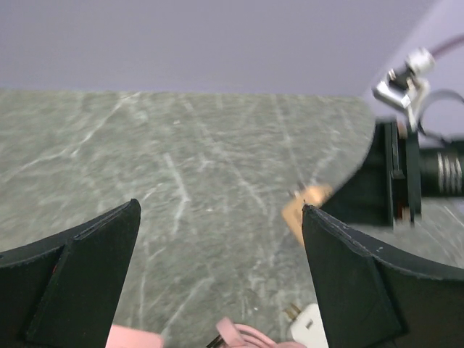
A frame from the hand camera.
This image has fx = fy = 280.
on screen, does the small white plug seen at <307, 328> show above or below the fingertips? below
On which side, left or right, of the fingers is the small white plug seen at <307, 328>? right
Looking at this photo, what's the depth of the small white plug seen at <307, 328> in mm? 364
